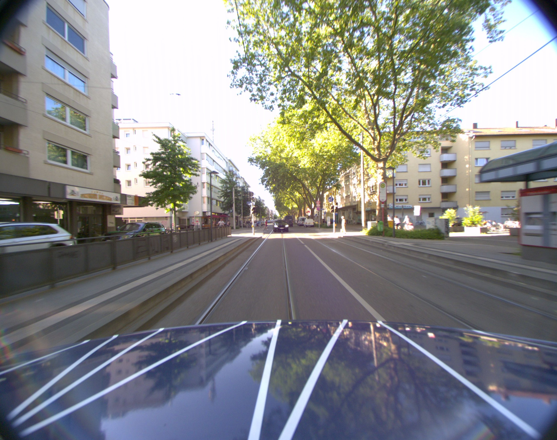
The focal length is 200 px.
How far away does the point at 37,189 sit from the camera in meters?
9.42

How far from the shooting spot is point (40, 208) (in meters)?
13.6

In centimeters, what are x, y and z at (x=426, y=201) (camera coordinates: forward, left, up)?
(3450, -2581, 358)

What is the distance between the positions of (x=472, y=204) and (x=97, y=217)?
4784 cm

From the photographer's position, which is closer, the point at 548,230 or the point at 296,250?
the point at 548,230

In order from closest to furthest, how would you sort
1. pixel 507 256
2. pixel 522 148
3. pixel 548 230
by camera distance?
pixel 548 230, pixel 507 256, pixel 522 148

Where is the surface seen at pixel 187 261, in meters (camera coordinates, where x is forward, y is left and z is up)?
(6.99, 3.30, -1.40)

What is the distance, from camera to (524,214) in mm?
5395

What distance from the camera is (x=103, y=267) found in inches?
199

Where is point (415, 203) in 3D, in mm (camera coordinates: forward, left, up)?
(34393, -23841, 3337)

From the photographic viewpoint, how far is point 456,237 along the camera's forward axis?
15.0 meters

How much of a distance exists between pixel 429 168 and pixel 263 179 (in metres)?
29.9

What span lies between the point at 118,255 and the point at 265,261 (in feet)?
15.8

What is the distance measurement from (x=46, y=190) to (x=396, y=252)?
55.8 feet

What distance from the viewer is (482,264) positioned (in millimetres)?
5668

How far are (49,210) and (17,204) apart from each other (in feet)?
4.51

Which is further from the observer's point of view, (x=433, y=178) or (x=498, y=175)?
(x=433, y=178)

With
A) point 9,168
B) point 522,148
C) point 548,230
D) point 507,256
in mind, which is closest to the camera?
point 548,230

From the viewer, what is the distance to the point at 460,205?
33.1 meters

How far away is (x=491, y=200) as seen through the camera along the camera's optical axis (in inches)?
1243

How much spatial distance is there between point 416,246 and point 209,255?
978 cm

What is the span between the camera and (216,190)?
41.1 metres

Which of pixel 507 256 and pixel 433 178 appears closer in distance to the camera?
pixel 507 256
